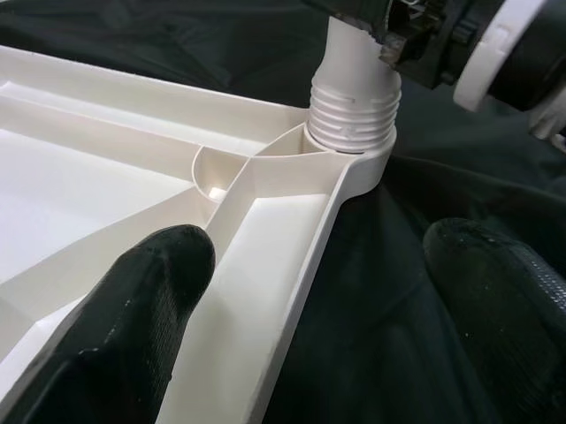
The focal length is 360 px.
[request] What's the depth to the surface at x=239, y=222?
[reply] About 20.5 centimeters.
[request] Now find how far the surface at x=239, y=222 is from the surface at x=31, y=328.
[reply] About 11.2 centimeters.
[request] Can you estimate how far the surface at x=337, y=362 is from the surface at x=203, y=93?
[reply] About 18.8 centimeters.
